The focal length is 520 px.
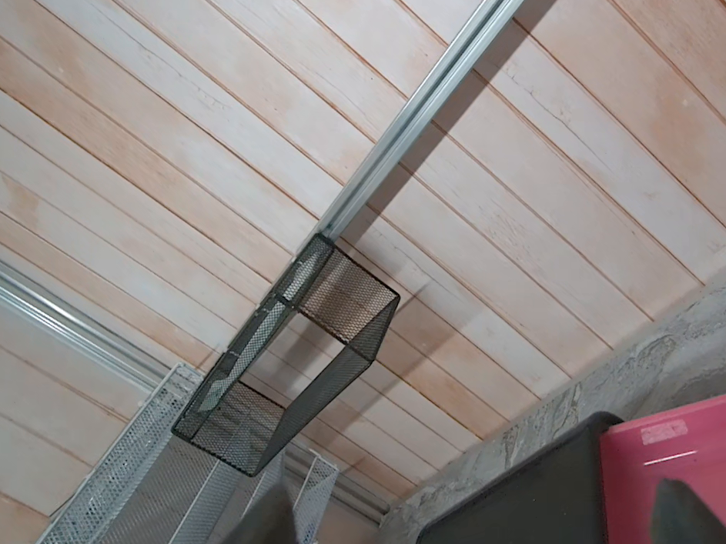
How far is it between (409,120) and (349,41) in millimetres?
110

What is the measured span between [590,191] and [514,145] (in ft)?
0.336

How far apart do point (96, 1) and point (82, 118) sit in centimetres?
15.5

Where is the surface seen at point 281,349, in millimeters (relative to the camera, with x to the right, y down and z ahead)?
(-117, 109, 882)

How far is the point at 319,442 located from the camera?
0.983 metres

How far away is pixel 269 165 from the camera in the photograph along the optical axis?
0.700 m

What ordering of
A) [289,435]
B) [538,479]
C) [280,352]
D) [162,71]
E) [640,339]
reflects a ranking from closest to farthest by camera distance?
[538,479], [640,339], [162,71], [289,435], [280,352]

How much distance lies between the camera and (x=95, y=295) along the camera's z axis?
3.068 feet

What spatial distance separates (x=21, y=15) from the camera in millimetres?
705

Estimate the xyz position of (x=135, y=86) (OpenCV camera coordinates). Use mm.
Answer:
(-272, -220, 705)

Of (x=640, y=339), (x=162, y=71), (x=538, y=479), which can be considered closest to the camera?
(x=538, y=479)

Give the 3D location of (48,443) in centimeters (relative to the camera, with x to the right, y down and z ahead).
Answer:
(-42.2, 21.7, 87.0)

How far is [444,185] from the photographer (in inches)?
24.71

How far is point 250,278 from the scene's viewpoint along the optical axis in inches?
32.10

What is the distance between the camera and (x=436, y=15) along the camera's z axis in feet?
1.701

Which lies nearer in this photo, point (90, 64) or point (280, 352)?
point (90, 64)

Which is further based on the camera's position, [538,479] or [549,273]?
[549,273]

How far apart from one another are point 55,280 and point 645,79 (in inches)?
35.80

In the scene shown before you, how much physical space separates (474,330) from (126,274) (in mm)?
534

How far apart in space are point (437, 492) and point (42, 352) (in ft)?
2.099

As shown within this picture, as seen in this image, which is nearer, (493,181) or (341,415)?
(493,181)

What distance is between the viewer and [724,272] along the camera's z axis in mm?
537

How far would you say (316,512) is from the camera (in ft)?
2.893
